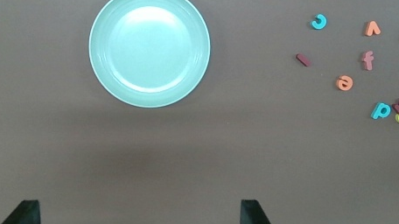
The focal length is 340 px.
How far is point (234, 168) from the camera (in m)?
0.61
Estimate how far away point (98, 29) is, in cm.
55.3
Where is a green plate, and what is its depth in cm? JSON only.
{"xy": [150, 46], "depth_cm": 57.2}
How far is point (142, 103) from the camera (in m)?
0.57
